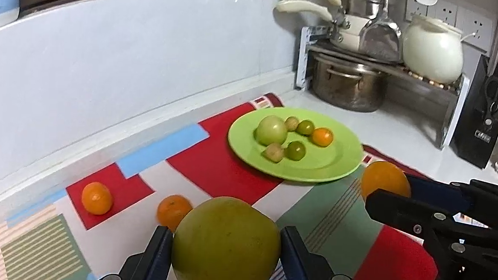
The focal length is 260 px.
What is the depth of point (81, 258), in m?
0.246
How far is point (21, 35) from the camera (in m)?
0.208
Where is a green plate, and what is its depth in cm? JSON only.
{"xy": [331, 162], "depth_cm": 38.0}
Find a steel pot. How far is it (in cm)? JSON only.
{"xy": [348, 85], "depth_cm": 51.7}
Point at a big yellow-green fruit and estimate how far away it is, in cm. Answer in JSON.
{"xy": [227, 247], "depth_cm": 9.8}
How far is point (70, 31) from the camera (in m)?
0.253
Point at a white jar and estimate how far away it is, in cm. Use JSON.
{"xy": [431, 45], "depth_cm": 35.2}
